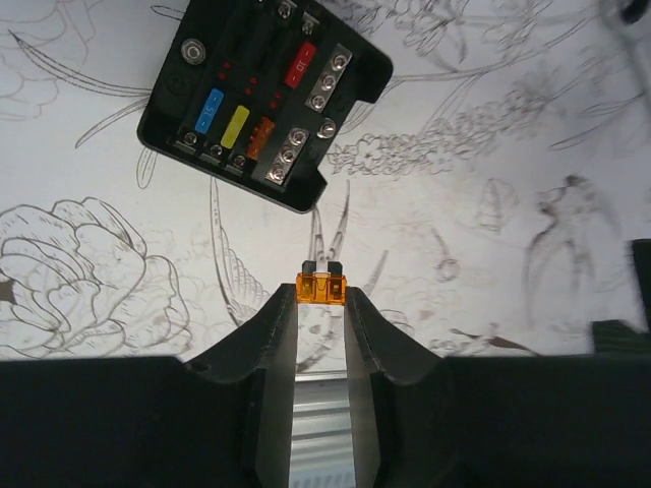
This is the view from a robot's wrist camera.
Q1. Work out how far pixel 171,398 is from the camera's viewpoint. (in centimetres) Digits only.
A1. 3.5

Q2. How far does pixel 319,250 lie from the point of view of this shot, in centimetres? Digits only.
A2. 26.0

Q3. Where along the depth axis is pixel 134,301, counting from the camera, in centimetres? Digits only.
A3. 23.5

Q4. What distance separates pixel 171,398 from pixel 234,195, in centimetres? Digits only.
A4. 19.7

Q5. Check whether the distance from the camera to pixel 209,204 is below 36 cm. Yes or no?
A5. Yes

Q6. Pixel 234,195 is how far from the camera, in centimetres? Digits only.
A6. 22.4

